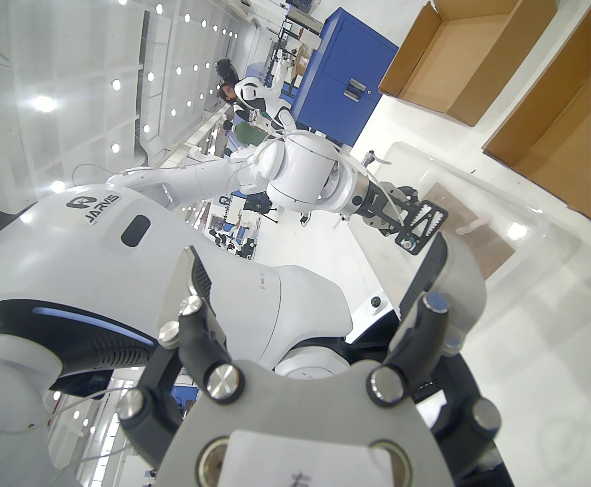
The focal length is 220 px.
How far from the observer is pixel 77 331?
0.813 feet

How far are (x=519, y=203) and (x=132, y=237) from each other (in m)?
0.544

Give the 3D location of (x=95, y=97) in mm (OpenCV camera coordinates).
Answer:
(-3708, -2467, 3572)

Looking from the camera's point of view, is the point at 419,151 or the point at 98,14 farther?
the point at 98,14

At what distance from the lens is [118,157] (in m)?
4.526

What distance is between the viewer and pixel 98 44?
3.189m

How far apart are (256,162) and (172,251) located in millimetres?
199

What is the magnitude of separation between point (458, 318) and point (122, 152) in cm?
630.8

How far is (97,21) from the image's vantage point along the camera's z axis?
3004 mm

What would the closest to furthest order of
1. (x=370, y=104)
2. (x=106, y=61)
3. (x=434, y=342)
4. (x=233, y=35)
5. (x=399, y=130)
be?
(x=434, y=342), (x=399, y=130), (x=370, y=104), (x=106, y=61), (x=233, y=35)

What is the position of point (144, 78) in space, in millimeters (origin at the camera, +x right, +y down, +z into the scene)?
(-3458, -3444, 4495)

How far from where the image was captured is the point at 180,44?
481.3 centimetres

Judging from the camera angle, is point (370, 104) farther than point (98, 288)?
Yes

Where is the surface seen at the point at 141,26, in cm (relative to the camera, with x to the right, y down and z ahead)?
(-311.8, -403.7, 381.3)

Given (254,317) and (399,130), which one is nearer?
(254,317)

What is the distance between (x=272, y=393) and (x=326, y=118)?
58.79 inches

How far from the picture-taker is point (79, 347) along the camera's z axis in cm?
25.6

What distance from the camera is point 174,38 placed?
4.575 metres

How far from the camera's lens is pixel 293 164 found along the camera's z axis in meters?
0.286

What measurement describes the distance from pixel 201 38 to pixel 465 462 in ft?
25.712

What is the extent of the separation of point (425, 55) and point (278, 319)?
2.393 ft

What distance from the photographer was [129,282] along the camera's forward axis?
28.0cm

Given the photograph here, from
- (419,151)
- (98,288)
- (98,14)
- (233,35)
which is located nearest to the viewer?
(98,288)
